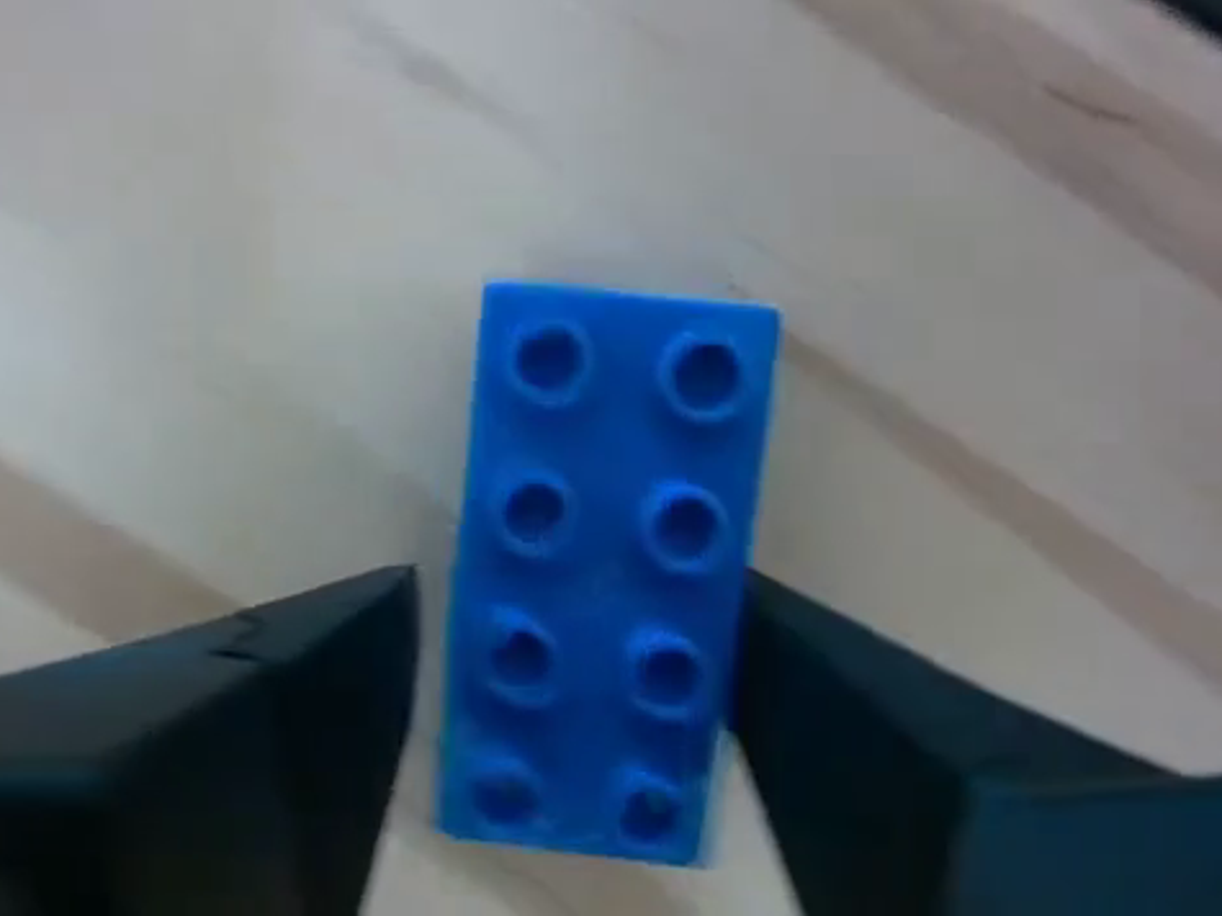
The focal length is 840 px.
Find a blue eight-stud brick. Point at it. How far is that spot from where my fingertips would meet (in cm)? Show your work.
Where the fingertips would meet: pixel (567, 606), depth ≈ 11.0 cm
Blue eight-stud brick: pixel (616, 557), depth ≈ 8.7 cm
Ahead = object depth - fingertip depth = 8.7 - 11.0 = -2.3 cm
Right of the fingertips ≈ 0.3 cm
Down from the fingertips ≈ -0.9 cm
Distance = √(ahead² + right² + down²) = √((-2.3)² + 0.3² + (-0.9)²) = 2.5 cm
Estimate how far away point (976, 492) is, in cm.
10.6
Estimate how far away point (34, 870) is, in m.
0.036
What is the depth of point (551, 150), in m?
0.104
